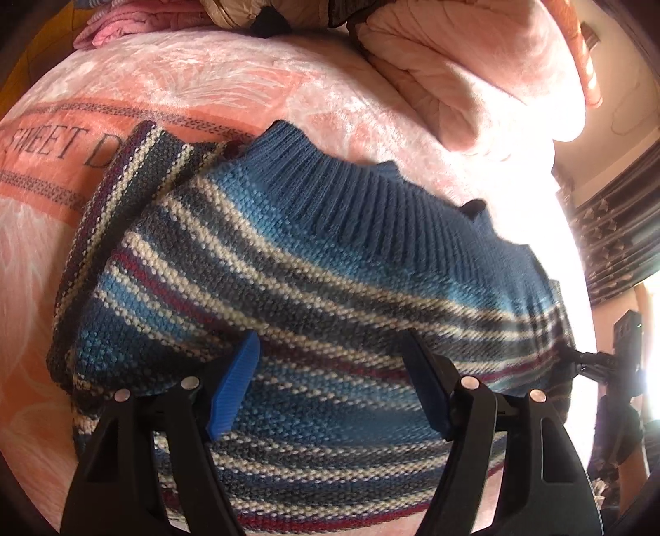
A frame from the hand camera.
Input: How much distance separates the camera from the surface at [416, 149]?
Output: 11.5 in
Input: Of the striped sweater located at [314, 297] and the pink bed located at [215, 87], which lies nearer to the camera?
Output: The striped sweater
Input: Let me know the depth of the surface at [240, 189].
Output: 4.8 in
